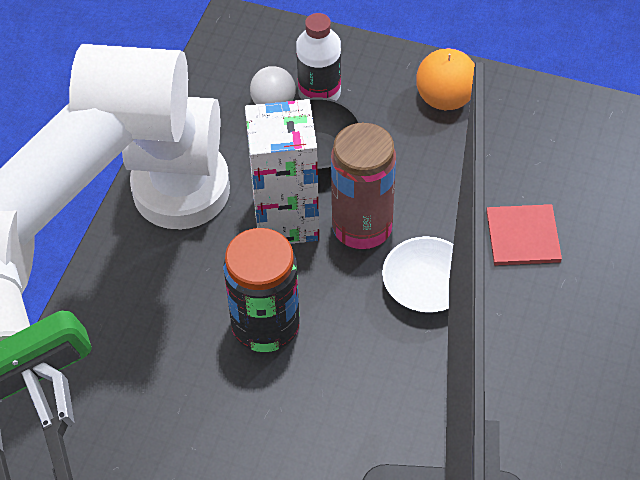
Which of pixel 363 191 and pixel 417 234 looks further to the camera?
pixel 417 234

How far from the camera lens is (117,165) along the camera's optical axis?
2774 millimetres

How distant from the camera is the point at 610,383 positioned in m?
1.441

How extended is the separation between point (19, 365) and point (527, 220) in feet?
2.178

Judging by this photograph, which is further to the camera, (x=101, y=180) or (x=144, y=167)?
(x=101, y=180)

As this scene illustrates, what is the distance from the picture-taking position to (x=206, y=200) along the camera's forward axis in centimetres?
154.6

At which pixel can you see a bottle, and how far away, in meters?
(318,59), 1.599 meters

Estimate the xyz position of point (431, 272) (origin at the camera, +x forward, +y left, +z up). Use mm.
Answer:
(1522, -128, -37)

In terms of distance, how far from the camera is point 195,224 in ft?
5.118

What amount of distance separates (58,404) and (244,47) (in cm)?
74.1

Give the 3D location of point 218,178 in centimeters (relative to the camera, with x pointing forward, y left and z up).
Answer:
(156.4, 12.0, 7.2)

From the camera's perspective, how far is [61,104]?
2871 mm

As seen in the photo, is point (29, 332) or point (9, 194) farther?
point (9, 194)

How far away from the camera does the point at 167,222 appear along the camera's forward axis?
155.3 centimetres

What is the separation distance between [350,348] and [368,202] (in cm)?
16.3

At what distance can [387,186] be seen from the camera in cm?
145.9

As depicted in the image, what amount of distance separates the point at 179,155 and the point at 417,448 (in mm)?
411

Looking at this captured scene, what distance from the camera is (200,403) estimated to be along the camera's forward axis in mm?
1435
